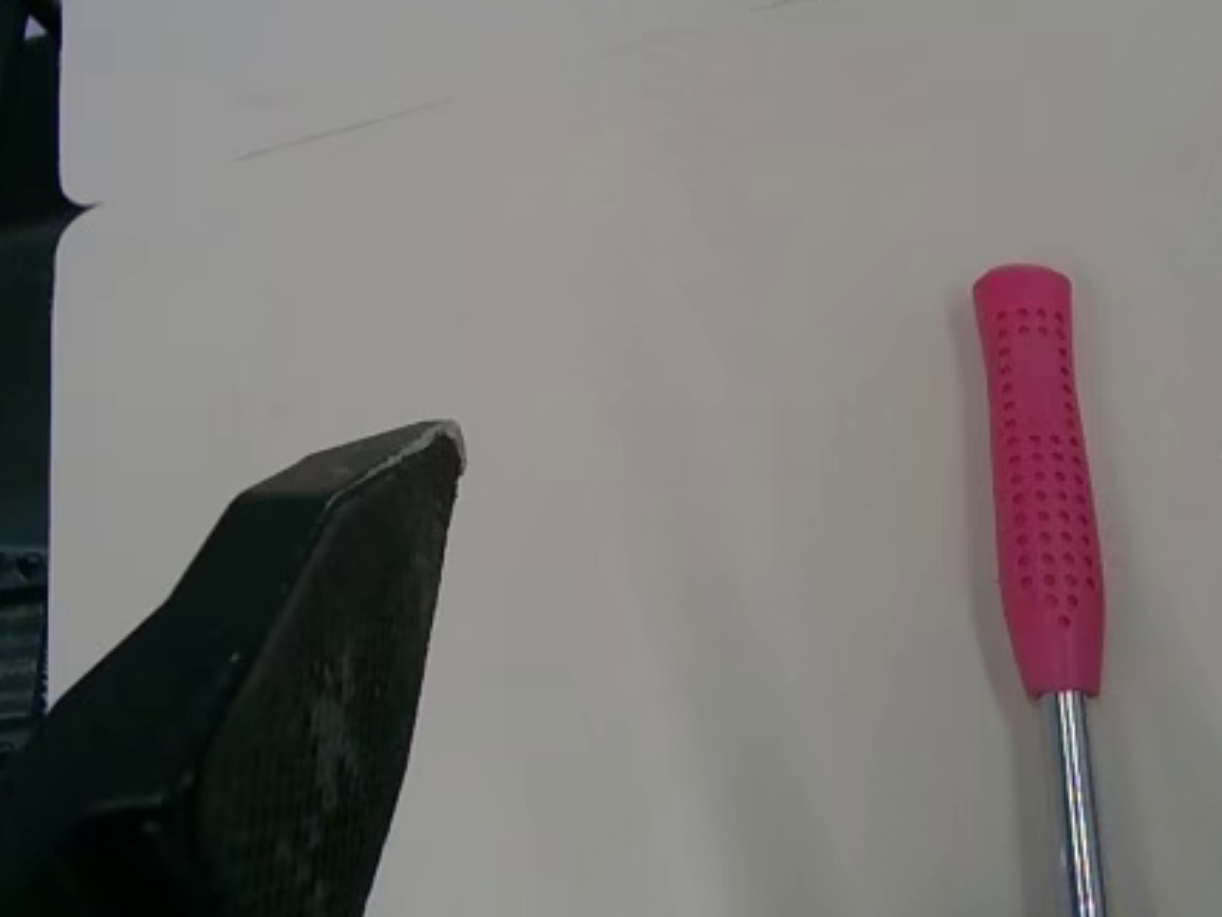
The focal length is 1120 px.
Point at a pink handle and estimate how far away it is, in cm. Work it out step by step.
Position in the image: (1048, 550)
Edge pixels: (993, 485), (1086, 477)
Span in pixels = √((1086 − 993)² + (485 − 477)²) = 93 px
Physical span ≈ 2.0 cm
Distance from the camera = focal length × physical span ÷ span in pixels = 1120 × 2.0 ÷ 93 = 24.1 cm
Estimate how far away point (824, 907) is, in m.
0.216
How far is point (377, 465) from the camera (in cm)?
8.2
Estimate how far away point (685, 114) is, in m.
0.329
